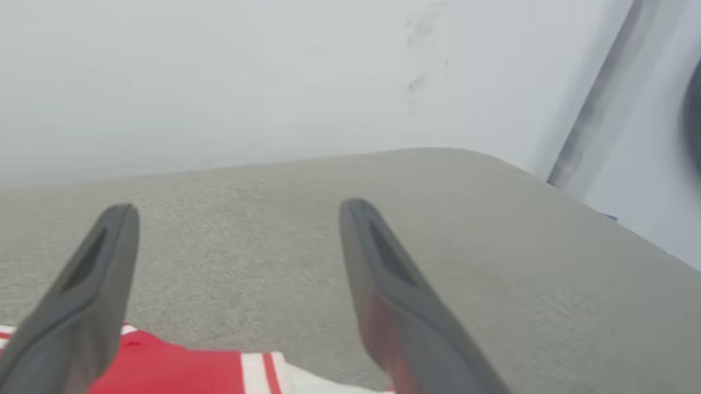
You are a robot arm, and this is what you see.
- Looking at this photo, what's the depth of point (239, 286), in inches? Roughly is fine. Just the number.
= 12
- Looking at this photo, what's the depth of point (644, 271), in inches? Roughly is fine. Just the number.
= 19
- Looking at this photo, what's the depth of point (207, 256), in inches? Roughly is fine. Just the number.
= 13
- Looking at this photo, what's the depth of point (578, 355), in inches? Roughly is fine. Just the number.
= 14
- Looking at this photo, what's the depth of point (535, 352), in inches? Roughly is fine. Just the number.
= 13
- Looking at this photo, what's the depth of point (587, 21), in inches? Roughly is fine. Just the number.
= 40
